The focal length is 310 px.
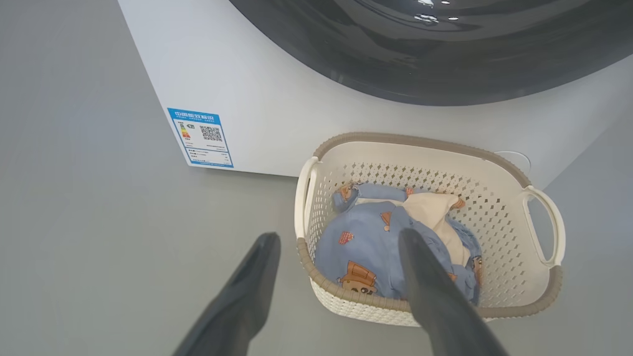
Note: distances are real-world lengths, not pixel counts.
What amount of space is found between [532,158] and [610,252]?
230 millimetres

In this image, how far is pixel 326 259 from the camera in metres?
0.404

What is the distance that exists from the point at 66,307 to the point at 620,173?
3.123 ft

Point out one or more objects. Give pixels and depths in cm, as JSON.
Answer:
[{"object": "basket", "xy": [417, 140], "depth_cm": 41.3}, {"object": "clothes", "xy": [367, 248], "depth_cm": 37.8}, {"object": "glossy black washing machine door", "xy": [447, 42], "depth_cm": 27.7}, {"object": "blue label", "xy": [200, 137], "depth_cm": 46.1}]

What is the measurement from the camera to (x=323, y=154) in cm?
39.4

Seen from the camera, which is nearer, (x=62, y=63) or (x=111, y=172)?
(x=111, y=172)

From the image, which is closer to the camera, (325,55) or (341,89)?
(325,55)

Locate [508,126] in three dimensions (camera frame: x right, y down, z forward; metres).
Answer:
(0.247, -0.066, 0.381)

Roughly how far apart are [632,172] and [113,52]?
1.145 metres

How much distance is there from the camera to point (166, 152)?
563 millimetres

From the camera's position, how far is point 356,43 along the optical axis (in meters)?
0.287

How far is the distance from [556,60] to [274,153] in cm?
35.5

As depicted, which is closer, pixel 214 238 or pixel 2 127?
pixel 214 238

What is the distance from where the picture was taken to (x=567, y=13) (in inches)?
9.42

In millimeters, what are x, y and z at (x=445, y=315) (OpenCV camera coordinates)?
(32, 34, 74)

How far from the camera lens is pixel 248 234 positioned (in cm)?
47.3

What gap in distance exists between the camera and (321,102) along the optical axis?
0.384 meters

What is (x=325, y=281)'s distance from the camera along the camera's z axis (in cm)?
29.2
